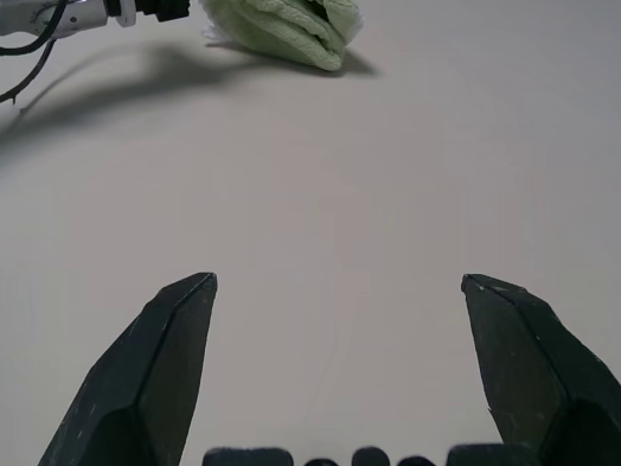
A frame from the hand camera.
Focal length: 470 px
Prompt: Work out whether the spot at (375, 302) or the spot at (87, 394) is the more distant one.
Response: the spot at (375, 302)

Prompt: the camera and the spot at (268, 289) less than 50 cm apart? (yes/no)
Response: yes

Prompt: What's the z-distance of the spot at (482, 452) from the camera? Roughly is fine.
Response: 6 cm

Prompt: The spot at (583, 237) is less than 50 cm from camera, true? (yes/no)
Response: yes

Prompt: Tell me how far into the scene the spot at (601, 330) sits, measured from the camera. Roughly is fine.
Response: 27 cm

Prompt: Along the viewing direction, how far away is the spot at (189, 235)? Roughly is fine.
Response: 30 cm

